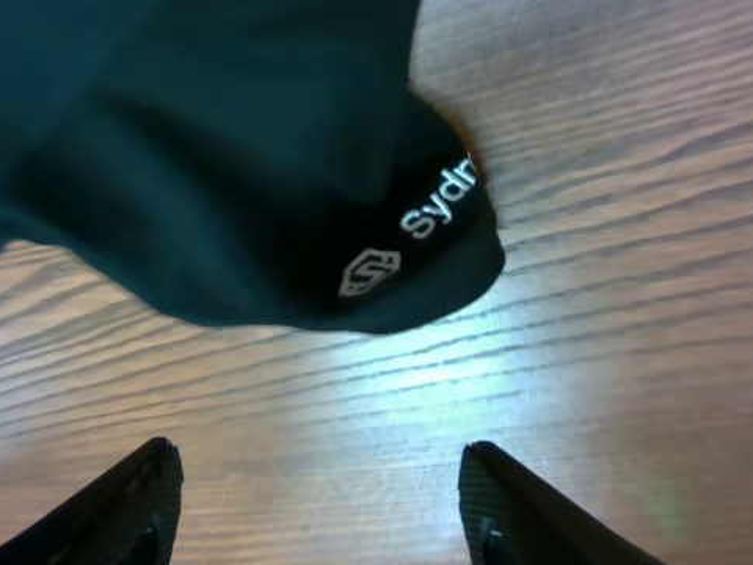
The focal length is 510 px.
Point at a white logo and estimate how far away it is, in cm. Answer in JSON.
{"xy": [374, 266], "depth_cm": 14.7}
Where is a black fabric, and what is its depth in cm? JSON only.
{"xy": [192, 138], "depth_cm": 16.0}
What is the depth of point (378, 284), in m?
0.15
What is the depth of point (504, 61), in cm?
14.3
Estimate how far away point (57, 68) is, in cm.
16.2
